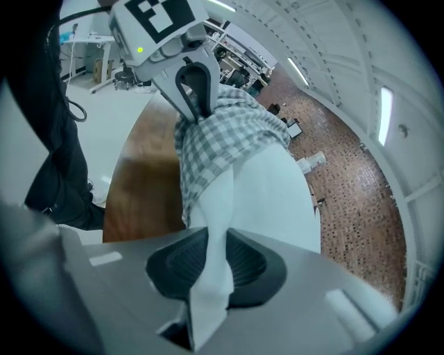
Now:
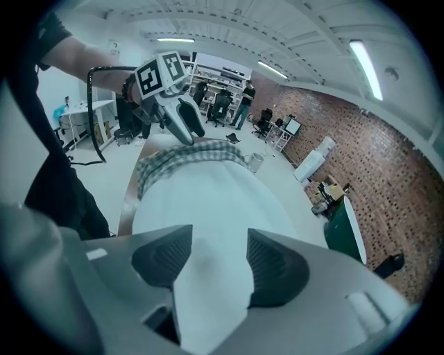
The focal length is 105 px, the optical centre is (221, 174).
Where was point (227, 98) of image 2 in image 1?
[243, 77]
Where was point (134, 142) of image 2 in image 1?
[134, 89]
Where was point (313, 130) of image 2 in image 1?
[310, 141]
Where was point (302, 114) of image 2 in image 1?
[306, 122]
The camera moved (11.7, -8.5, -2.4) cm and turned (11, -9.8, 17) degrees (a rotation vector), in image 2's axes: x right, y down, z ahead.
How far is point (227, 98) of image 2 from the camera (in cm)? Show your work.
Match in image 1: (243, 77)
Lens distortion: too large to triangulate
Depth by eye ~ 261.8 cm
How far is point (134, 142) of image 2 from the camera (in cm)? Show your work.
Match in image 1: (134, 89)
Lens distortion: too large to triangulate
Depth by eye ~ 161.4 cm
